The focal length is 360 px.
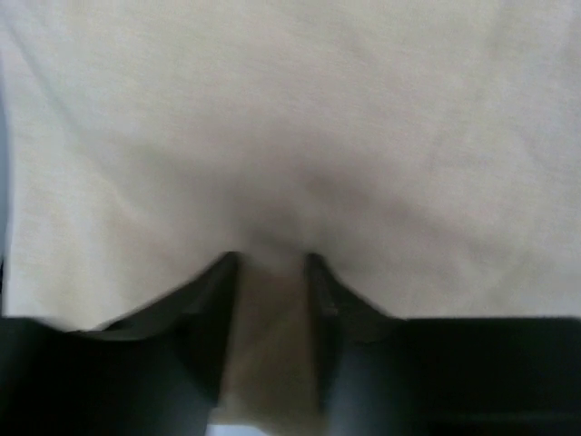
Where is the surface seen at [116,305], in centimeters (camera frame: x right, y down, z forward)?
(-7.8, 3.9, 16.6)

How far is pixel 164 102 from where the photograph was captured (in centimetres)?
14.6

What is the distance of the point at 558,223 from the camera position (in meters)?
0.137

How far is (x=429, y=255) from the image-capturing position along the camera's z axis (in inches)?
5.67

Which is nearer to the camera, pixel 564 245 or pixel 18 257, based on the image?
pixel 564 245

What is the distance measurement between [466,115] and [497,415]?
131 mm

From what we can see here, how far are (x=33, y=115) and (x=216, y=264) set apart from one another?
0.348 ft

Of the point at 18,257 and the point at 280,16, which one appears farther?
the point at 18,257

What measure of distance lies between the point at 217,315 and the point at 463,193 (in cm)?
10.5

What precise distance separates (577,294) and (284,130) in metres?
0.134

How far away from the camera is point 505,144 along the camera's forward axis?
13.5 centimetres

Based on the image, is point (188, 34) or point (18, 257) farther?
point (18, 257)

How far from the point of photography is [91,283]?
16.6 cm

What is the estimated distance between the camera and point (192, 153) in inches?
5.85

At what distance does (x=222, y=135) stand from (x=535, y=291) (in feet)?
0.464

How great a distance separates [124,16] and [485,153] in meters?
0.150

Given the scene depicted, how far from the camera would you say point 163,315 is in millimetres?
82

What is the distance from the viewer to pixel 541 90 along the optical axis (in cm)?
13.1

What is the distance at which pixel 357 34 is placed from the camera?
134mm

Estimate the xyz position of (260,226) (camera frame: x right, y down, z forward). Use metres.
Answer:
(-0.010, 0.002, 0.149)

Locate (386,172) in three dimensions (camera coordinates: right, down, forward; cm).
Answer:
(4.1, -2.0, 14.1)
